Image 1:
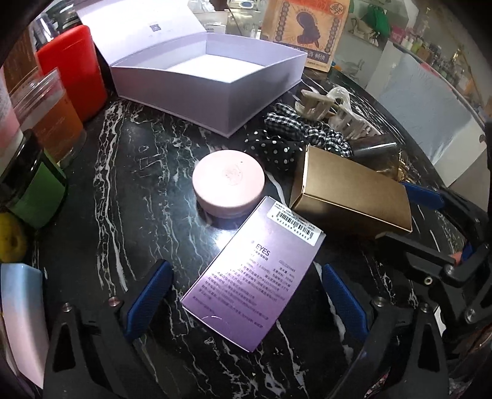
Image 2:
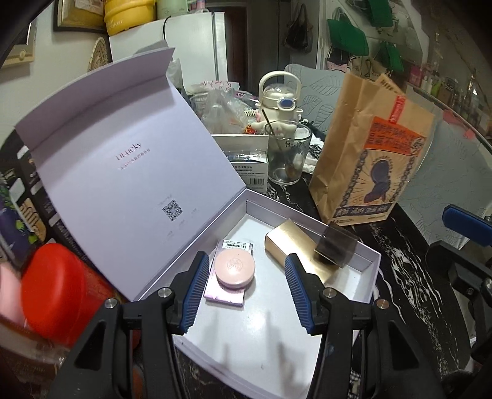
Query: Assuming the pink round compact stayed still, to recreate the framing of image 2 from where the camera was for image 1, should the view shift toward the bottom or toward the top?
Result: Toward the top.
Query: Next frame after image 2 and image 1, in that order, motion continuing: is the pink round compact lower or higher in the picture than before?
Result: Higher.
